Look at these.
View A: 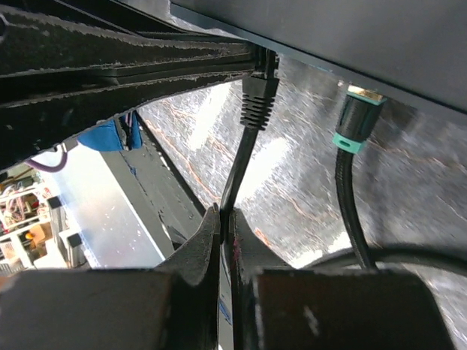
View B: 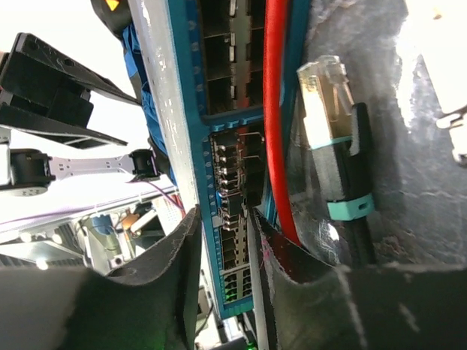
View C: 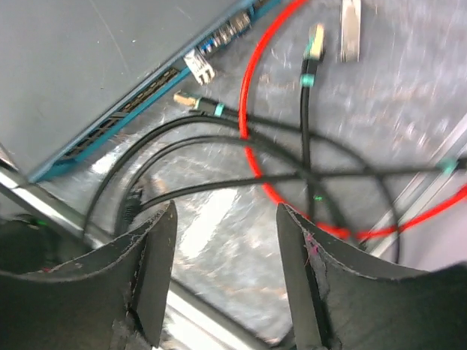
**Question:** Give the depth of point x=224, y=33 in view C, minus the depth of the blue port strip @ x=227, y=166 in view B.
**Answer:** 9.6 centimetres

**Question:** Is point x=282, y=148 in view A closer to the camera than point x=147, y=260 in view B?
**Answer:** No

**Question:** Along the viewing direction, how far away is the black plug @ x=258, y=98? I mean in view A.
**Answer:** Approximately 12.0 centimetres

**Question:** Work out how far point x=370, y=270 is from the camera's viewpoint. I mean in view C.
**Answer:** Approximately 7.3 centimetres

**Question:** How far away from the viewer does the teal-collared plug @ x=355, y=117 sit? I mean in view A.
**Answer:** Approximately 10.7 centimetres

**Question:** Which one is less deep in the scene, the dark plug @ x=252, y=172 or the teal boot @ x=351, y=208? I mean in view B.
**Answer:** The teal boot

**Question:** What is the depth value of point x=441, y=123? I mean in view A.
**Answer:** Approximately 10.5 centimetres

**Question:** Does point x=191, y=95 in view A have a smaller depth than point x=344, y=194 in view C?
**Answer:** Yes

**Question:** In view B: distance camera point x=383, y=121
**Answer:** Approximately 7.3 centimetres

